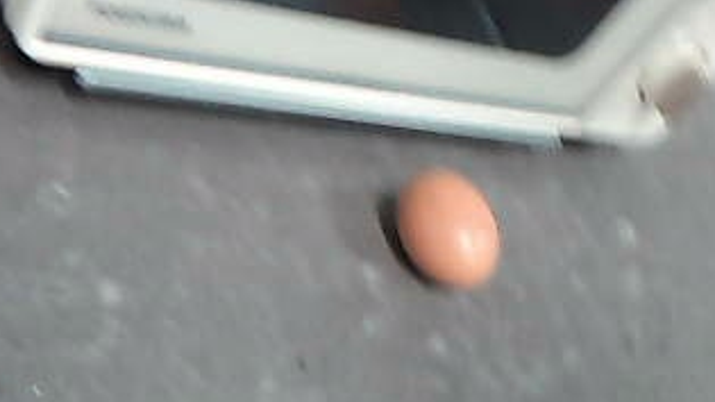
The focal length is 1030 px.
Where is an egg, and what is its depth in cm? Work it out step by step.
Location: (446, 216)
Opposite edges: (420, 174), (475, 285)
Span in the image = sqrt((475 - 420)**2 + (285 - 174)**2) = 124 px
True span ~ 5.9 cm
Distance from the camera = focal length * true span / span in the image = 1030 * 5.9 / 124 = 49.0 cm
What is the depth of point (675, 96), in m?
0.549
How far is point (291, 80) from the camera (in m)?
0.467
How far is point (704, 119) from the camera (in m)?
0.723
